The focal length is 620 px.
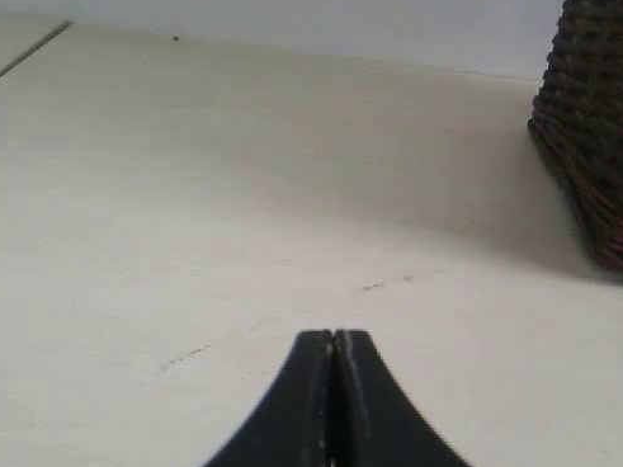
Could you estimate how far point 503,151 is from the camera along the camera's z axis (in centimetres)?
52.5

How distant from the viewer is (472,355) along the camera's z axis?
345mm

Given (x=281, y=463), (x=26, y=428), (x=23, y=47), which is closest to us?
(x=281, y=463)

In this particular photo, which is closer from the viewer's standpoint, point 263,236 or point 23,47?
point 263,236

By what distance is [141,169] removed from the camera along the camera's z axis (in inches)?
18.56

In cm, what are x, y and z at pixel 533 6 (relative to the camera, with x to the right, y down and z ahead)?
(22.0, -22.5, 61.0)

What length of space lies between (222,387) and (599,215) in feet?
0.889

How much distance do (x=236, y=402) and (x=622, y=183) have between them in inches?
10.79

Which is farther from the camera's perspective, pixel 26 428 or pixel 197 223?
pixel 197 223

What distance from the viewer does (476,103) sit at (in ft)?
1.962

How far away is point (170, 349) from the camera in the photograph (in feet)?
1.105

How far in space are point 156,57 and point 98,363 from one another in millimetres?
395

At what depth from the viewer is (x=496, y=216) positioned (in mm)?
450

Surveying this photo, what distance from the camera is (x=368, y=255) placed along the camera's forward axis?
408mm

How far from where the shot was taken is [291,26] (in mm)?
654

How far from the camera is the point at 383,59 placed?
0.663 metres

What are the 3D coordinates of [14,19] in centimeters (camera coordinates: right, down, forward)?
(-32.2, -23.2, 68.6)

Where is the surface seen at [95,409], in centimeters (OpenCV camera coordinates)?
(-10.2, 8.3, 30.6)

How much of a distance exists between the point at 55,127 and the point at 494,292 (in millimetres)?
365

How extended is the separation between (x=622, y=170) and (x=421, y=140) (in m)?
0.174

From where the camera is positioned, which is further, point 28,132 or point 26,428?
point 28,132

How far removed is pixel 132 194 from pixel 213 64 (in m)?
0.237

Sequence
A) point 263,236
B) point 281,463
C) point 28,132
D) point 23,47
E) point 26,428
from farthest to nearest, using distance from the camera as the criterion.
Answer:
point 23,47 → point 28,132 → point 263,236 → point 26,428 → point 281,463
